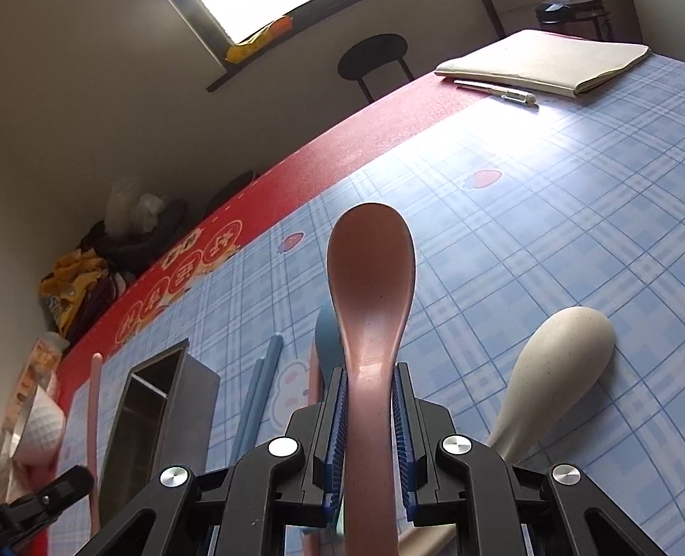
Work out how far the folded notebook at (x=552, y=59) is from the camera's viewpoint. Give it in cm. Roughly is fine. 30 cm
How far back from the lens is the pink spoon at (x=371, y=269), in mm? 143 mm
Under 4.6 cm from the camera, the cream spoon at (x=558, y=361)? No
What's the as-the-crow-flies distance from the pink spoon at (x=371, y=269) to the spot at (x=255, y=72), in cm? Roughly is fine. 117 cm
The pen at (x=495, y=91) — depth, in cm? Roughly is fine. 32 cm
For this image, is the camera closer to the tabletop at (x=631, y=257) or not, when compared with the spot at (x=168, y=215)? Yes
